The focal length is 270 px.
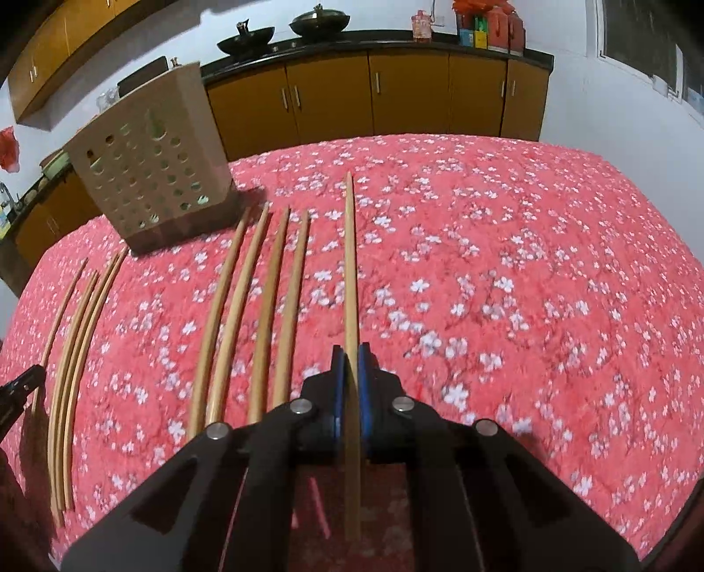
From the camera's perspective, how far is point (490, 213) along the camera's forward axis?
19.7 centimetres

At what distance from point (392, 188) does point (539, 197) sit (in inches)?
6.04

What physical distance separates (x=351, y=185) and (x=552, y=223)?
0.186m

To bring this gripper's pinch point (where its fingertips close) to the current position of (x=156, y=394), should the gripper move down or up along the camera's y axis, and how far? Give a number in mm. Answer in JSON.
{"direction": "down", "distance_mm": 28}

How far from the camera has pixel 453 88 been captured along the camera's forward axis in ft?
3.427

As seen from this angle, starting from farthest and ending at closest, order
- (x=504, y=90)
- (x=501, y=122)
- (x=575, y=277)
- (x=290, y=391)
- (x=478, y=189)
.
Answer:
(x=501, y=122), (x=504, y=90), (x=478, y=189), (x=575, y=277), (x=290, y=391)

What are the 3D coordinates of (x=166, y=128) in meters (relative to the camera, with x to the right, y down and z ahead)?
(-0.131, -0.112, 0.133)

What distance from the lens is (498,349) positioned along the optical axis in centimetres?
12.3

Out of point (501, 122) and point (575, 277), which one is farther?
point (501, 122)

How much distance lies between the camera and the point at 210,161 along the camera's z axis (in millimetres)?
172

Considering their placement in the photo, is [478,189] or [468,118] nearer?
[478,189]

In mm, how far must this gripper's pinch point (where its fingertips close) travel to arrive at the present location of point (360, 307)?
32

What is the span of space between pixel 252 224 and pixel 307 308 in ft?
0.339

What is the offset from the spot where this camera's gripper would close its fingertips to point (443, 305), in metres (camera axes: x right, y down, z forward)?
(0.050, -0.026, 0.015)

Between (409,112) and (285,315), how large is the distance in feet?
4.570

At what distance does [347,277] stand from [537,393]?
4.93 inches

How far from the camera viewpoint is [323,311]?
0.150m

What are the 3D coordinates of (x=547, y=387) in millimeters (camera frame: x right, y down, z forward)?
(101, 52, 105)

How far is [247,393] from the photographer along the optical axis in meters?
0.122

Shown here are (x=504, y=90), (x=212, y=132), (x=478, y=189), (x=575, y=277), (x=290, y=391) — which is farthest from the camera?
(x=504, y=90)

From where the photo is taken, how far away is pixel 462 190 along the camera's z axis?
0.219 metres

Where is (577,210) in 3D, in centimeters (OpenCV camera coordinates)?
(23.1, -7.8, 19.6)

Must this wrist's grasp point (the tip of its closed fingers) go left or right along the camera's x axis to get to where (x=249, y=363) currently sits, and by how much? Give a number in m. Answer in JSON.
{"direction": "left", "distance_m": 0.056}

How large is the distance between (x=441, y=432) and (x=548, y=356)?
3.89 inches

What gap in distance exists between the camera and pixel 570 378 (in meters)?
0.104

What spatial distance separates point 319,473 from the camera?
0.316ft

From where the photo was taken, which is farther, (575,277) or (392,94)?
(392,94)
